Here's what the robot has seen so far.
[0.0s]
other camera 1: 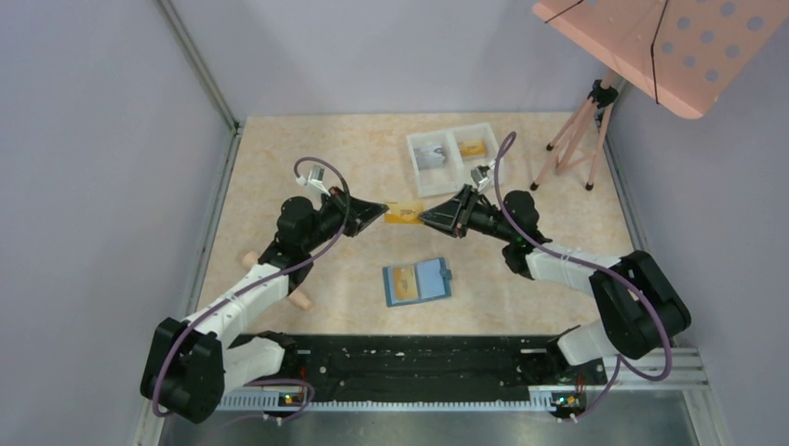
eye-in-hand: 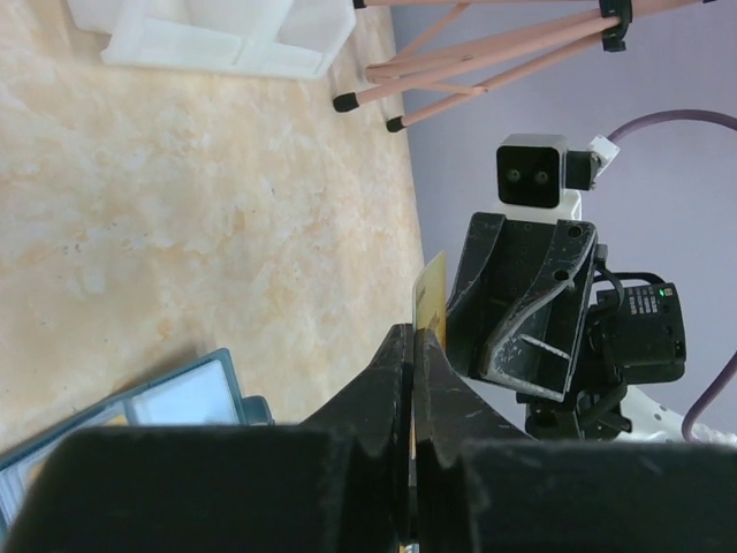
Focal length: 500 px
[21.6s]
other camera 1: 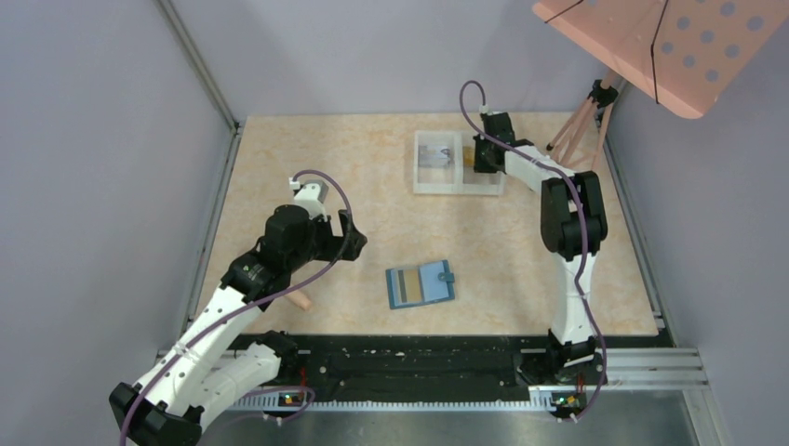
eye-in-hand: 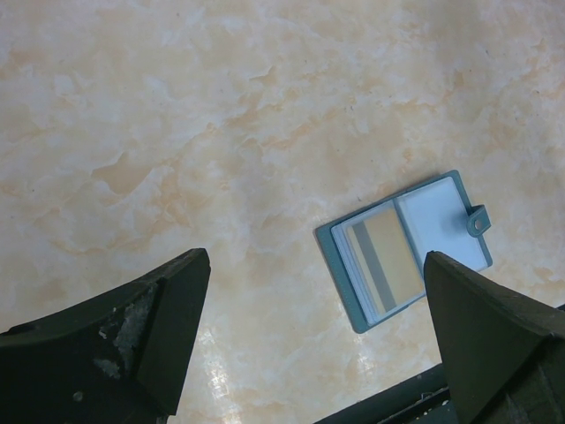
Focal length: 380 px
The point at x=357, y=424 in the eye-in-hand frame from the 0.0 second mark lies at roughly 78 millimeters from the camera.
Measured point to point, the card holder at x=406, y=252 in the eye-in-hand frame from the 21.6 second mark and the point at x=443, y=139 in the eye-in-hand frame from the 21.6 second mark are 131 millimeters apart.
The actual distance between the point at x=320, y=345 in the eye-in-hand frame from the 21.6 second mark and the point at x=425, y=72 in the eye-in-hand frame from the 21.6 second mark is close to 296 millimeters.
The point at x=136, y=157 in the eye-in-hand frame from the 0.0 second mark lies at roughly 329 millimeters from the camera.
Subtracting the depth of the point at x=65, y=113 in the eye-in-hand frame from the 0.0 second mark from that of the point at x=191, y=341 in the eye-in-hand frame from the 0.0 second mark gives 66 millimeters.
